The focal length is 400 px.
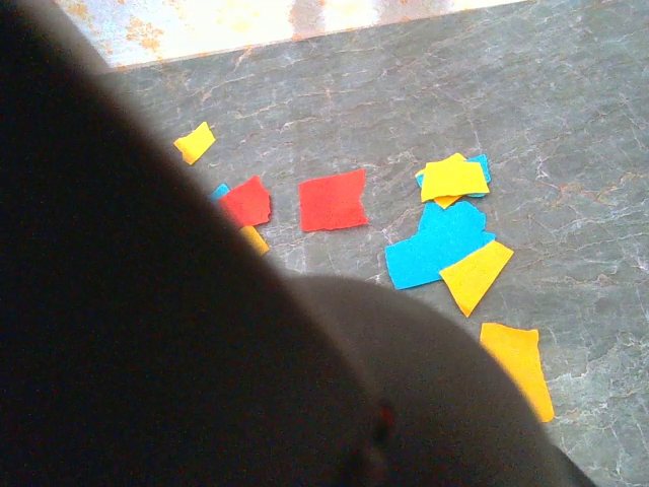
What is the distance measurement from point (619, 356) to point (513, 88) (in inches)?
10.34

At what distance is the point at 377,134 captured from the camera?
0.407 m

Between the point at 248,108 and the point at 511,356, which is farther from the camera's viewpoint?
the point at 248,108

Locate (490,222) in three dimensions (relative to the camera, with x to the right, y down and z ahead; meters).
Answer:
(0.135, -0.015, 0.331)

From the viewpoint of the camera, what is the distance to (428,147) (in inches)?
15.09

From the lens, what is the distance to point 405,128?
402 millimetres

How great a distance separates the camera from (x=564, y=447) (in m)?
0.247

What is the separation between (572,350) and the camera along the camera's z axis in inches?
10.68

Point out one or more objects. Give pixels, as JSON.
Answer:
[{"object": "brush", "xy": [153, 305]}]

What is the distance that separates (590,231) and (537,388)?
0.130 meters

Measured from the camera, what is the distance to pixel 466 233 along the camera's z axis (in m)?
0.329

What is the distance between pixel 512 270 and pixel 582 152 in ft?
0.426

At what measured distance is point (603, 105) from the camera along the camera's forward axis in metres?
0.358

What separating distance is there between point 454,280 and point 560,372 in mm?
93

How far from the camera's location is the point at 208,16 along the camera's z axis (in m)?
0.514

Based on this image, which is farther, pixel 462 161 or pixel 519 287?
pixel 462 161

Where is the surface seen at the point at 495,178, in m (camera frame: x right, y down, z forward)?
(0.148, -0.055, 0.349)

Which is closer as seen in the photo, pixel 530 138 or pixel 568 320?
pixel 568 320
